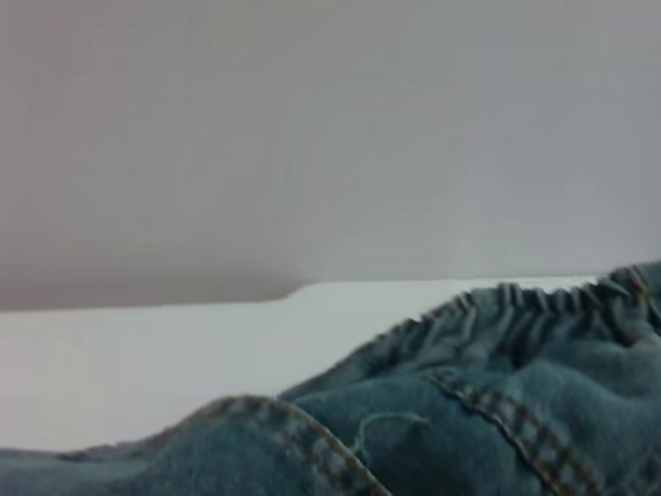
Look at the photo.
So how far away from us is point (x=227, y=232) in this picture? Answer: Depth: 0.454 metres.
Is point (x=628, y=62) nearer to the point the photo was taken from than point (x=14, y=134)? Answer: no
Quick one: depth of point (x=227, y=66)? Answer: It's roughly 0.417 metres from the lens.
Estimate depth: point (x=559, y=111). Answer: Estimated at 0.568 metres.
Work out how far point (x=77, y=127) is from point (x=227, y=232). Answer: The distance is about 0.100 metres.
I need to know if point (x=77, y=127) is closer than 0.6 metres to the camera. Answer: yes
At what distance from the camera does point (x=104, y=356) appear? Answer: 0.351 metres, roughly.
